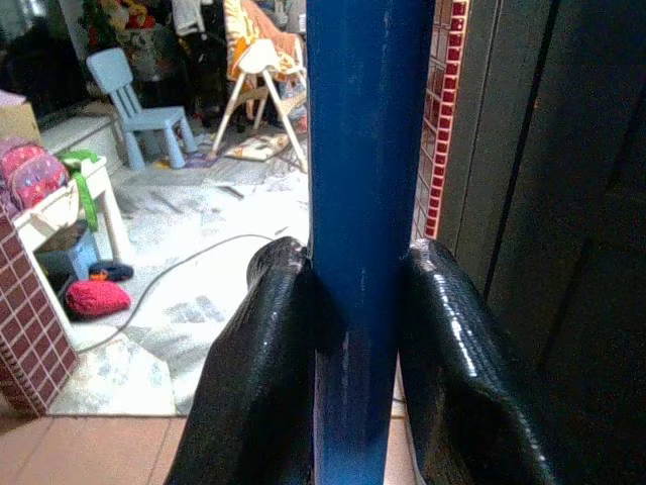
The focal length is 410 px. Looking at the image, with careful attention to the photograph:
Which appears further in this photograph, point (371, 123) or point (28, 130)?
point (28, 130)

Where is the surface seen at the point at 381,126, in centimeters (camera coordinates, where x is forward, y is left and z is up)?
(6.8, -0.9, 1.8)

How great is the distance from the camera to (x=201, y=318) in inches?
50.50

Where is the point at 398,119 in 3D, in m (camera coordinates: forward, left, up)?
(0.069, -0.012, 0.020)

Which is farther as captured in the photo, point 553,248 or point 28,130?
point 28,130

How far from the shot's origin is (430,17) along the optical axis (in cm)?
6.6

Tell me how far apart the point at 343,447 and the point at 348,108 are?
8.3 cm

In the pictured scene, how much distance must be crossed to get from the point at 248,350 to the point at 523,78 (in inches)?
26.49

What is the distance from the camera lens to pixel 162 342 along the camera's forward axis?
1205 mm

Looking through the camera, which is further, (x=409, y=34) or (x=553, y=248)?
(x=553, y=248)

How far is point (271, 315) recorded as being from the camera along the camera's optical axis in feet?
0.224

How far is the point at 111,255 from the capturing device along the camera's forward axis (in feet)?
5.139

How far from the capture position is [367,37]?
0.064 meters

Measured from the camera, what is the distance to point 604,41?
1.734ft

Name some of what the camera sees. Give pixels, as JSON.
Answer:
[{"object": "small blue chair", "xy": [153, 120]}]

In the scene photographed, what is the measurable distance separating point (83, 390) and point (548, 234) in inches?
45.21

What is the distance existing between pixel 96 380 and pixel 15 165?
59.5 cm

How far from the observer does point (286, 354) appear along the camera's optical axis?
0.208 feet
